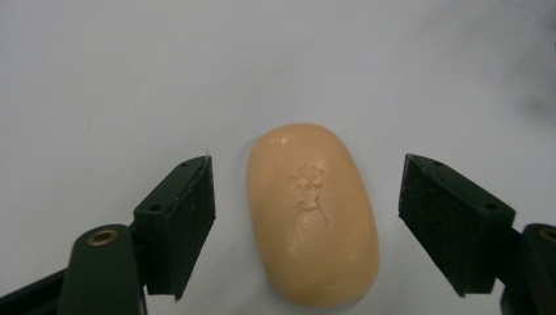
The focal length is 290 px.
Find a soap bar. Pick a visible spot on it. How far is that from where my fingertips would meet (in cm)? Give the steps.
Where the fingertips would meet: at (302, 176), depth ≈ 11.4 cm
Soap bar: at (314, 213), depth ≈ 13.0 cm
Ahead = object depth - fingertip depth = 13.0 - 11.4 = 1.6 cm
Right of the fingertips ≈ 0.7 cm
Down from the fingertips ≈ 1.8 cm
Distance = √(ahead² + right² + down²) = √(1.6² + 0.7² + 1.8²) = 2.5 cm
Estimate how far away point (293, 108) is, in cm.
18.6
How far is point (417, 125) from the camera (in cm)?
17.8
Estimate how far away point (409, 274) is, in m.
0.138
